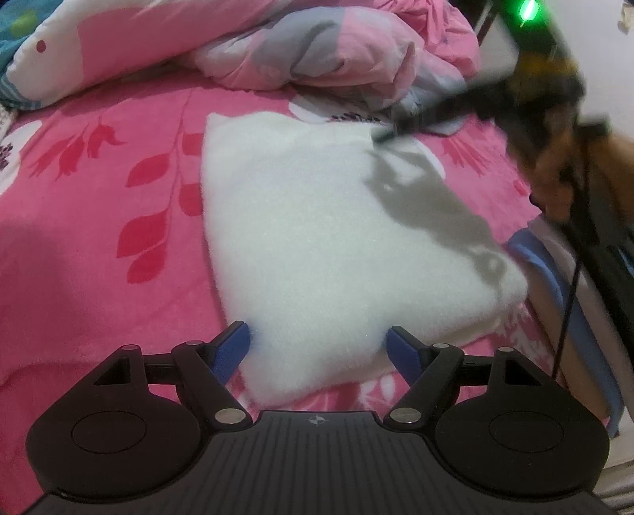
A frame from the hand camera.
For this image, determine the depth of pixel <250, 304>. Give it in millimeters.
Around 157 mm.
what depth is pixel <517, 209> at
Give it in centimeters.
Somewhere near 40.4 cm.
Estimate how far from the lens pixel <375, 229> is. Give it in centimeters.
19.5 cm or so.
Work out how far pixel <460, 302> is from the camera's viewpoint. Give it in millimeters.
It's 166 mm away.
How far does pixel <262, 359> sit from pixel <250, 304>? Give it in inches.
About 1.2 in, straight-line.
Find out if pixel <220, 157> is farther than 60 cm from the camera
Nope.
